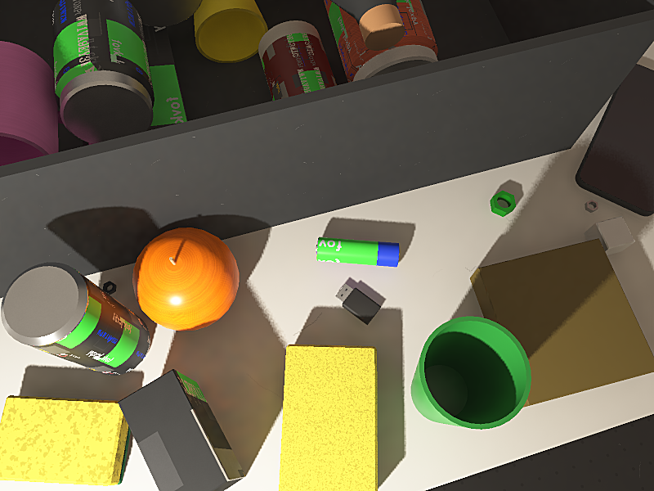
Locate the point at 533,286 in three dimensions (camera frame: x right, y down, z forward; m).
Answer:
(0.167, 0.033, 0.446)

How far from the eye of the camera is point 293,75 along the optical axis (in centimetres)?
48.2

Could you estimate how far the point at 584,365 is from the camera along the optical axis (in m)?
0.423

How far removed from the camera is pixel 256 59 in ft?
1.843

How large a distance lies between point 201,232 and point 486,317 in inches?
9.57

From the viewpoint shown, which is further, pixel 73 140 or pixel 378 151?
pixel 73 140

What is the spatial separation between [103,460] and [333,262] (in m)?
0.236

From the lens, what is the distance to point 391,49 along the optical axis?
46.6 cm

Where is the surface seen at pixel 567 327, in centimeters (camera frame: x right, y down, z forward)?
(19.0, 6.5, 43.3)

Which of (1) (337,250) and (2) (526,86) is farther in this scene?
(1) (337,250)

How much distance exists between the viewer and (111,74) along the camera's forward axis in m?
0.398

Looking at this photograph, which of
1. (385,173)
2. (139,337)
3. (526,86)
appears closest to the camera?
(526,86)

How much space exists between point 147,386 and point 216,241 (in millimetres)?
118

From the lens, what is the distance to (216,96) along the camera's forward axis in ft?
1.789

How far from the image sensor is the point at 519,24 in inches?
21.31

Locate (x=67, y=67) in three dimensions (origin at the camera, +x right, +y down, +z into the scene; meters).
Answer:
(-0.189, -0.129, 0.400)

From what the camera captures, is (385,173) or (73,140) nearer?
(385,173)

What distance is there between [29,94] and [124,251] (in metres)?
0.138

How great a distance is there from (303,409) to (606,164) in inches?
13.95

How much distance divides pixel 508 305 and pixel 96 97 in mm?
352

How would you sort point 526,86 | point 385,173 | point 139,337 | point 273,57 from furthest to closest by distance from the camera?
1. point 273,57
2. point 385,173
3. point 139,337
4. point 526,86

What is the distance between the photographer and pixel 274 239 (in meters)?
0.493

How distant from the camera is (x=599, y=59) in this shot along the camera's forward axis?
0.392 m
